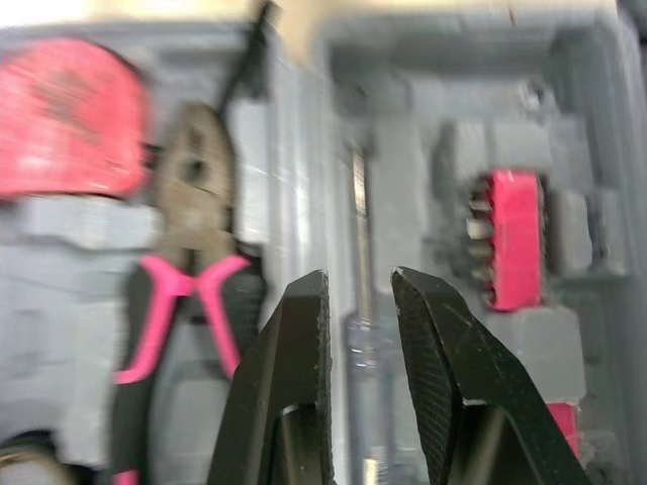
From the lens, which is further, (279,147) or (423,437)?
(279,147)

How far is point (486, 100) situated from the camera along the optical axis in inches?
5.91

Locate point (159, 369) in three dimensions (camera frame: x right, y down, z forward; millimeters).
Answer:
(-55, 42, 131)

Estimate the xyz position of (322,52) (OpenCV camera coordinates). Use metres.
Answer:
(-0.001, -0.069, 0.142)

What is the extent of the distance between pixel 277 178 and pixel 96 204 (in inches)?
2.54

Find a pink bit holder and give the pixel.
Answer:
(513,237)

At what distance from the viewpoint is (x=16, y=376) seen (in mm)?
134

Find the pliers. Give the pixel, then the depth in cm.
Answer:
(193, 243), 13.5 cm

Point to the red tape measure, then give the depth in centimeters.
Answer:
[61,116], 13.8 centimeters

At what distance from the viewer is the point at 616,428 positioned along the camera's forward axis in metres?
0.134

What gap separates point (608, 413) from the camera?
13.5cm

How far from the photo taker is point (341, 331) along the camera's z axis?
0.438 feet

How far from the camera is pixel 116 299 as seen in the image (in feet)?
0.445

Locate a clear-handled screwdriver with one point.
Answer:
[364,349]

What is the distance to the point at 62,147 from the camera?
0.137 meters

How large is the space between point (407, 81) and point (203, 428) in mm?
144

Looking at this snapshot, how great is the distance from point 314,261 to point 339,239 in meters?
0.011

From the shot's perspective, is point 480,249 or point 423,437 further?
point 480,249

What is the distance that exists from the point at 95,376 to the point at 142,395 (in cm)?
2.0

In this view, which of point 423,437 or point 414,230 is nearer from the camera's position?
point 423,437

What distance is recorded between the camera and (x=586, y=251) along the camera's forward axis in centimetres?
13.6
